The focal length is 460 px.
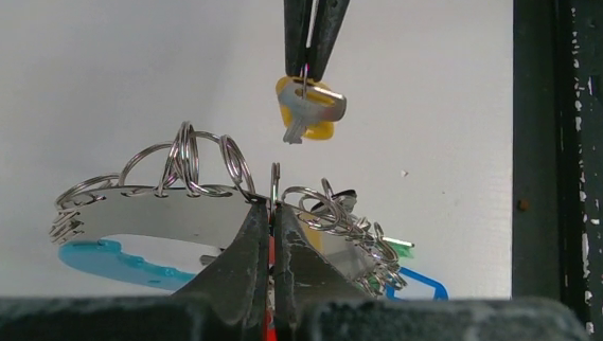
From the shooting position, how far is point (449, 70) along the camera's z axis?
345 mm

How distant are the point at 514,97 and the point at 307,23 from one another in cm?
25.5

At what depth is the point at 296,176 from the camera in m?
0.324

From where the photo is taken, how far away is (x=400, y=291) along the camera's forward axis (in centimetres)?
28.9

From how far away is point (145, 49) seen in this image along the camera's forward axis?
1.239 ft

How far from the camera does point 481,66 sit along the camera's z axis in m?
0.344

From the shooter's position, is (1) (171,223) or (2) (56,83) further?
(2) (56,83)

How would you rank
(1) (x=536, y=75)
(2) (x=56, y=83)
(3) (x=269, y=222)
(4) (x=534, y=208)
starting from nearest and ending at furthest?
1. (3) (x=269, y=222)
2. (4) (x=534, y=208)
3. (1) (x=536, y=75)
4. (2) (x=56, y=83)

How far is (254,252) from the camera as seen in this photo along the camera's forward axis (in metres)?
0.102

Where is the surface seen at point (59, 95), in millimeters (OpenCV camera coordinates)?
(-201, -62, 368)

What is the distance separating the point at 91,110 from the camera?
0.360m

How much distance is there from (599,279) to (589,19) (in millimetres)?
194

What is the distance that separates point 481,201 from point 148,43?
0.288 meters

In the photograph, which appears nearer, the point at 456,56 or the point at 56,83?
the point at 456,56

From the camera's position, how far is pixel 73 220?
0.501ft

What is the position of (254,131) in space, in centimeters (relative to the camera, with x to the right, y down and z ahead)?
(-3.5, -2.9, 33.9)

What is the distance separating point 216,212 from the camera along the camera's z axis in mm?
148

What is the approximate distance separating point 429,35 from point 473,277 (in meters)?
0.185

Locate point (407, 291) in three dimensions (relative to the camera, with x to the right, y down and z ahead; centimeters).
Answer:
(6.5, 7.5, 28.8)

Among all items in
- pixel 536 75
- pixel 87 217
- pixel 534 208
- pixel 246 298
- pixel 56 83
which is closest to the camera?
pixel 246 298

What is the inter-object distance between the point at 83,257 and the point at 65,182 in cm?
18.3

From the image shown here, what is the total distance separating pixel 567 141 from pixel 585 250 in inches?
3.02

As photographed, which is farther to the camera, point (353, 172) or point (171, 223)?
point (353, 172)
